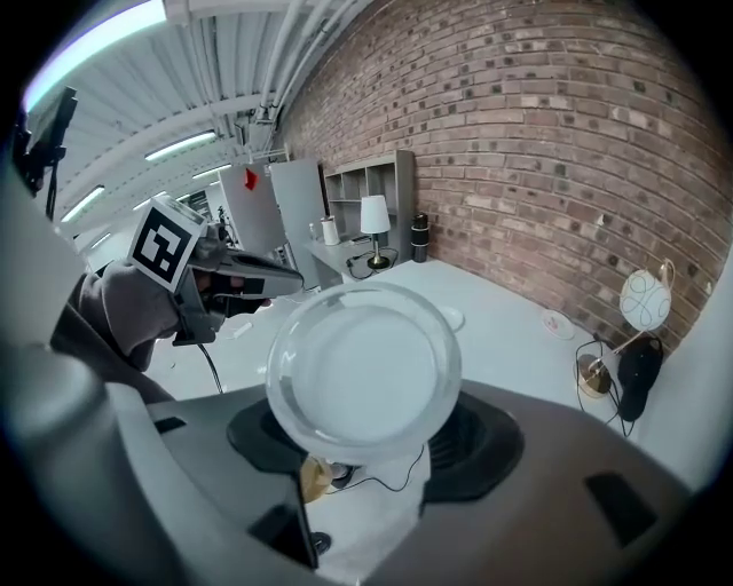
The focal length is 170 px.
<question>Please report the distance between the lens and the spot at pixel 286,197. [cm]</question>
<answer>149.6 cm.</answer>
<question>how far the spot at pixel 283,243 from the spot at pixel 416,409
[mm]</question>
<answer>1945 mm.</answer>
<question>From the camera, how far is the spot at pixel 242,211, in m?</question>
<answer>1.167 m.</answer>
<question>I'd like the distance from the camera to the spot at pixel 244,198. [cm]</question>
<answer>115.1 cm.</answer>
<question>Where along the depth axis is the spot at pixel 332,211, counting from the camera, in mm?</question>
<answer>1466 mm.</answer>
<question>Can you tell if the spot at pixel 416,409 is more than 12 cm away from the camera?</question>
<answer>No.</answer>
